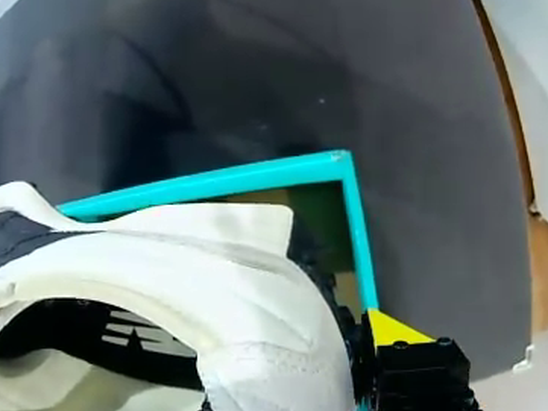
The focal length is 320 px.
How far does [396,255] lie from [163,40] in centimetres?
46.3

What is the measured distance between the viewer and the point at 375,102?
37.2cm

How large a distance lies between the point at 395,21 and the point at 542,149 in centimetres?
84.7

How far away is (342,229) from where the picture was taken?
0.38 meters

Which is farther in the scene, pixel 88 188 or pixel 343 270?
pixel 88 188

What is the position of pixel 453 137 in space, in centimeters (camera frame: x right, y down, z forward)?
(22.3, -8.6, 35.2)

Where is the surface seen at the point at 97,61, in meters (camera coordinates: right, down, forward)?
(-0.325, -0.240, 0.465)

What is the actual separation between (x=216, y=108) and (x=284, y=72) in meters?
0.10

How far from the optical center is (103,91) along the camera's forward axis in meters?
0.46

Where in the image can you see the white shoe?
(163, 288)

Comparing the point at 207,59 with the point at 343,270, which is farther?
the point at 207,59

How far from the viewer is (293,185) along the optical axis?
1.263ft

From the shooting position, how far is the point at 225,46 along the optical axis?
41.3cm

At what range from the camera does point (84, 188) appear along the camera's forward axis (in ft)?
1.53

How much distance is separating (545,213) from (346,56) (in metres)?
1.03

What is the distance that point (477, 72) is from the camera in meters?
0.34

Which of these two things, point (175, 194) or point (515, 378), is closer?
point (175, 194)

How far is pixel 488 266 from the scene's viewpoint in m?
0.34
